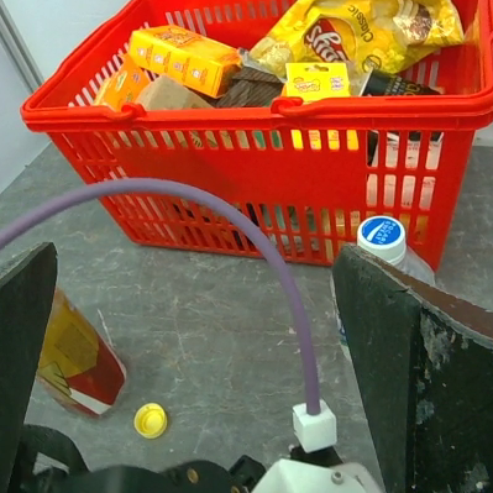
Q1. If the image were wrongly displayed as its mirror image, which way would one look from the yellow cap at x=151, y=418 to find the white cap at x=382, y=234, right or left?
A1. Left

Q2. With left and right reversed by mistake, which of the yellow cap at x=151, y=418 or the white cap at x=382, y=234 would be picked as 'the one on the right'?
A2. The yellow cap

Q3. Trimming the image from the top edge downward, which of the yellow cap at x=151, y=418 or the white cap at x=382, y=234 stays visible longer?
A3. The yellow cap

